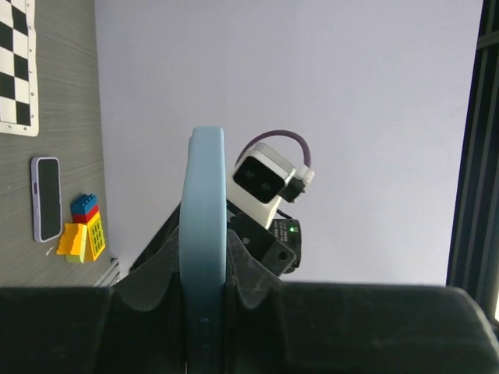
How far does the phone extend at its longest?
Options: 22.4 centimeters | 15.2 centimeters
15.2 centimeters
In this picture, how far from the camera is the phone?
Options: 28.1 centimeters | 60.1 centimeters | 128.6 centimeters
60.1 centimeters
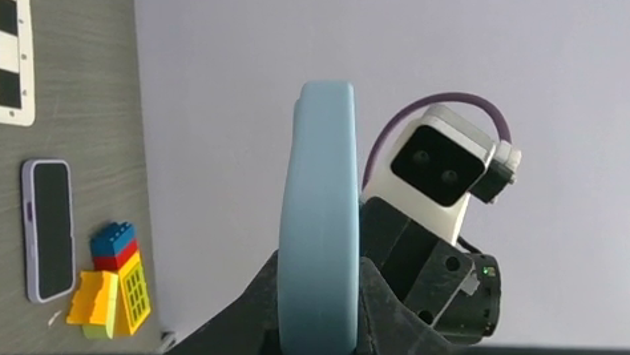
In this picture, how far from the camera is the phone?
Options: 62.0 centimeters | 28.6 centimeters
62.0 centimeters
